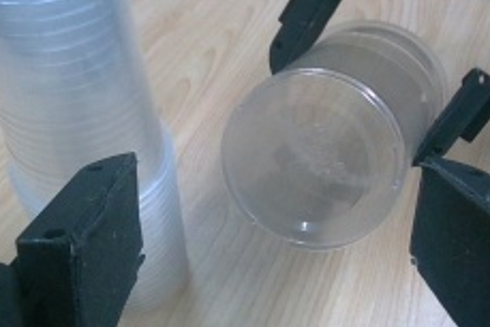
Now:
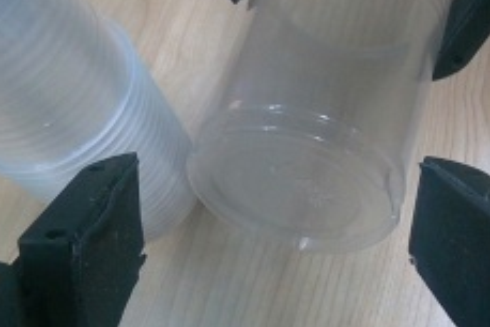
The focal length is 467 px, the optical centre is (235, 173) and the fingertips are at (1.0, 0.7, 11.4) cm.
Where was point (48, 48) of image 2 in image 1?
[116, 104]
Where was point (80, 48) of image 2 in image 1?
[138, 114]
